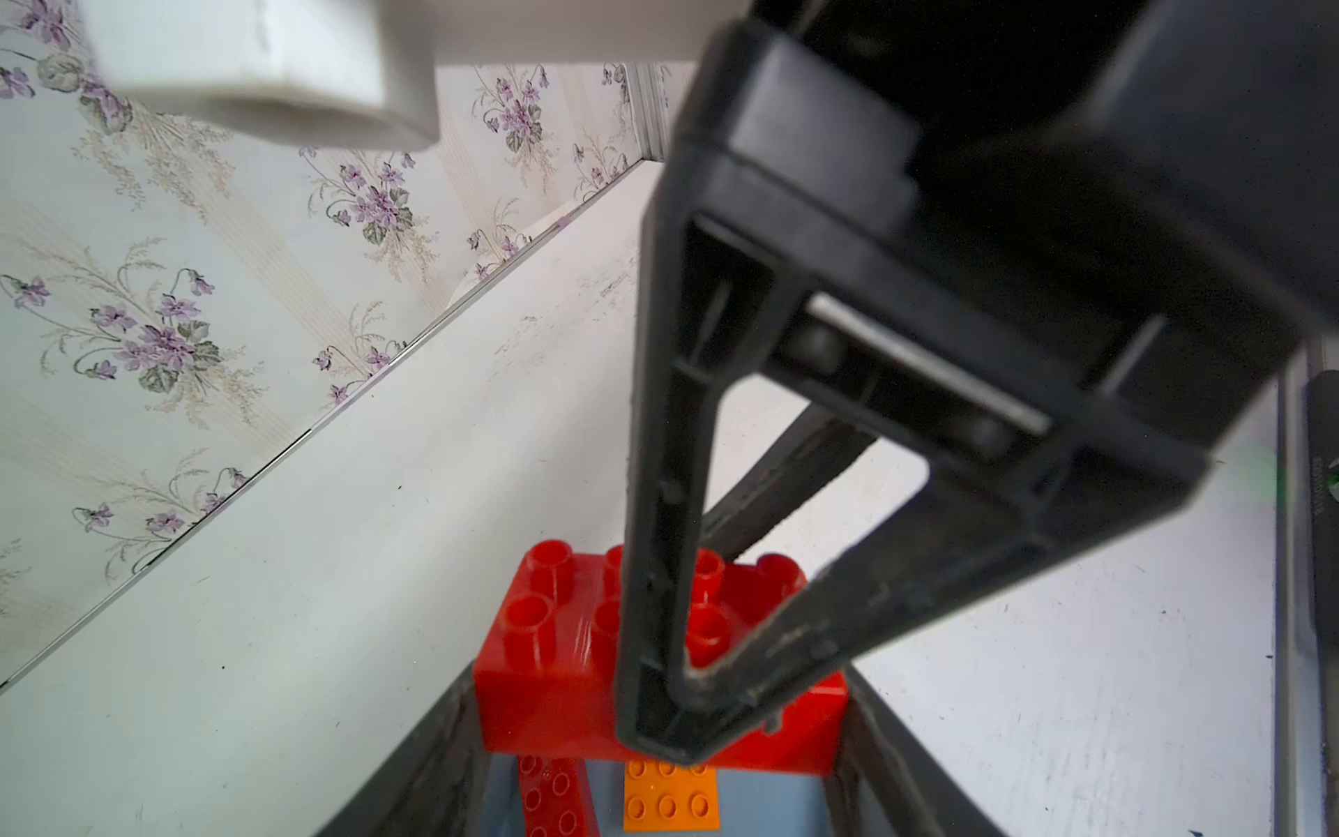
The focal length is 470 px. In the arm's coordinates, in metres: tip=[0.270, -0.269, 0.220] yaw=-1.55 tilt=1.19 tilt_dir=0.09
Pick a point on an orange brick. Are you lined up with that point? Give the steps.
Orange brick: pixel (671, 800)
Where the gripper would land if lowered straight down: (662, 677)
Error right in the picture ≈ -0.029 m
Error up in the picture ≈ -0.006 m
Picture right, in the arm's axes = (cos(yaw), sin(yaw)) = (cos(-1.55), sin(-1.55)) = (0.021, -1.000)
Picture up, in the arm's axes = (-sin(yaw), cos(yaw)) = (1.000, 0.021)
Move = error right × picture right + error up × picture up = -0.029 × (0.021, -1.000) + (-0.006) × (1.000, 0.021) = (-0.007, 0.029) m
Target = tip + move = (0.270, -0.269) + (-0.007, 0.029) = (0.263, -0.240) m
Length of the move = √((-0.007)² + 0.029²) = 0.030 m
Lined up (within 0.02 m)? 0.030 ≥ 0.02, so no
